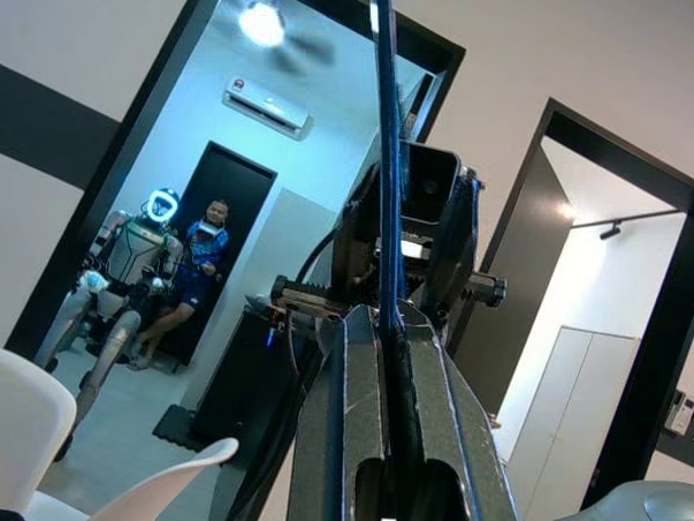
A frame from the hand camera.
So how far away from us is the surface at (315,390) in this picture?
Approx. 3.0 inches.

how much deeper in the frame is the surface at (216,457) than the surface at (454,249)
Approx. 28.2 inches.

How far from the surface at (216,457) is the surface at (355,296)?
Approx. 32.3 inches.

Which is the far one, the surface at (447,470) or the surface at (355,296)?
The surface at (355,296).

